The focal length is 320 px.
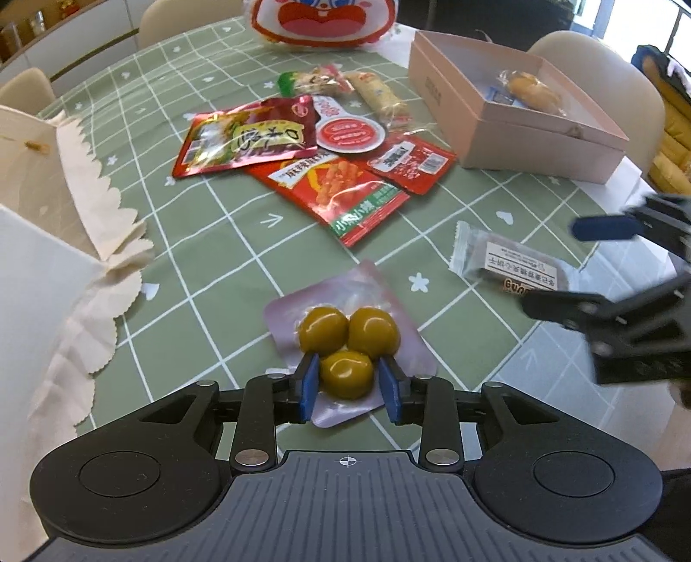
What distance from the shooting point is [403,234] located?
218mm

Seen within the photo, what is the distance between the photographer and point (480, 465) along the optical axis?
5.5cm

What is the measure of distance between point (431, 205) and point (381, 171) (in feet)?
0.153

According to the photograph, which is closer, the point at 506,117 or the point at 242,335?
the point at 242,335

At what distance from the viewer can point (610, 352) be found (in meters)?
0.103

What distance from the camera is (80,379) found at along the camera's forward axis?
5.98 inches

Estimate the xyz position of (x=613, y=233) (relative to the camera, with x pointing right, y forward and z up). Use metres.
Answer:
(0.172, 0.153, 0.033)

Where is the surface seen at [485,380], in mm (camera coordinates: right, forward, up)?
(81, 171, -56)

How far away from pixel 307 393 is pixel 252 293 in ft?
0.335

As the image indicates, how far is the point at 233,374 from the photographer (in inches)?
6.56

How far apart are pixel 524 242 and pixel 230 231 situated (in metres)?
0.219

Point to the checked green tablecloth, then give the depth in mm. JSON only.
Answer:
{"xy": [207, 241], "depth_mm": 211}

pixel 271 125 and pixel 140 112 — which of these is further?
pixel 140 112

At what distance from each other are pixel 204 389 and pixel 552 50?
90.5cm

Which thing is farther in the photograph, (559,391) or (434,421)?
(559,391)

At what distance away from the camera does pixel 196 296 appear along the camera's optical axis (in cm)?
19.0

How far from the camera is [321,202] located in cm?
21.7

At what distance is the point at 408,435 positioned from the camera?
155mm
